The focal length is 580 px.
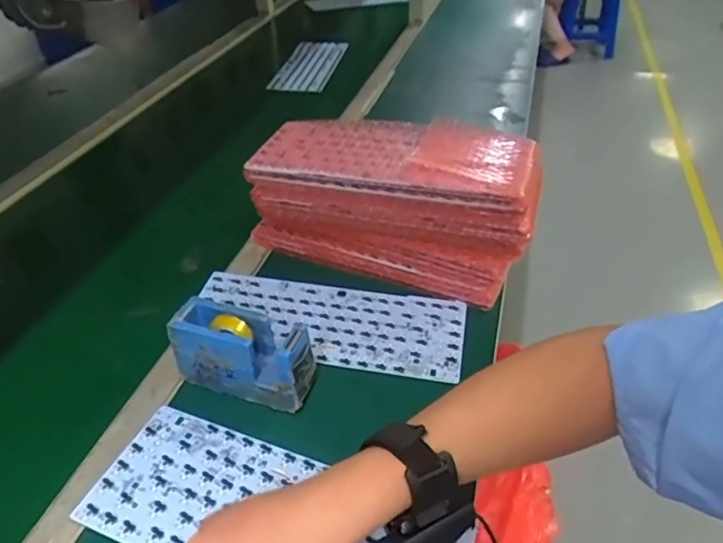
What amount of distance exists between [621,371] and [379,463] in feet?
0.565

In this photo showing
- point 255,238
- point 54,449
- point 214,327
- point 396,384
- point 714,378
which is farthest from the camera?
point 54,449

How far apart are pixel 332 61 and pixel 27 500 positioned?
1.042 meters

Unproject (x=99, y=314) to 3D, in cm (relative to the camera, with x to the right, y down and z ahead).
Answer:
(-39.5, 6.4, 86.7)

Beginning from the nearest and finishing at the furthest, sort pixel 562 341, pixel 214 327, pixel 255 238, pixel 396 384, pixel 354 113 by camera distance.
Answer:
pixel 562 341, pixel 214 327, pixel 396 384, pixel 255 238, pixel 354 113

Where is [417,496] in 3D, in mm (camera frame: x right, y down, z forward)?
(35, 141, 360)

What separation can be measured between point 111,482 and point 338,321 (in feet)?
0.892

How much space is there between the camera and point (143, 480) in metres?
0.495

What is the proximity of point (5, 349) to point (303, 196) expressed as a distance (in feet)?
1.741

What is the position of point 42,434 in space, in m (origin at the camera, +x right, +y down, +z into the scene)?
(-0.479, 0.244, 0.864)

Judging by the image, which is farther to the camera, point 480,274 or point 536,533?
point 536,533

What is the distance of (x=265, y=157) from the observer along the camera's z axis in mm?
667

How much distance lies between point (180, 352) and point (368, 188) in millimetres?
258

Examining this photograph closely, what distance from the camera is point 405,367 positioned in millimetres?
591

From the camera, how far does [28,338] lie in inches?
33.44

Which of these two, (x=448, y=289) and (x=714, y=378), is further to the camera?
(x=448, y=289)

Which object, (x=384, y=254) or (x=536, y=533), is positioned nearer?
(x=384, y=254)

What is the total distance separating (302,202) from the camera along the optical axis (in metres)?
0.659

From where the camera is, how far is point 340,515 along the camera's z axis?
13.52 inches

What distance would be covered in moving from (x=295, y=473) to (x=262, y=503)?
0.144 metres

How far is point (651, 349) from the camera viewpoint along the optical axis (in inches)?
14.51

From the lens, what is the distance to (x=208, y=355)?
53.9 cm

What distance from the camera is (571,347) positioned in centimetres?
43.0
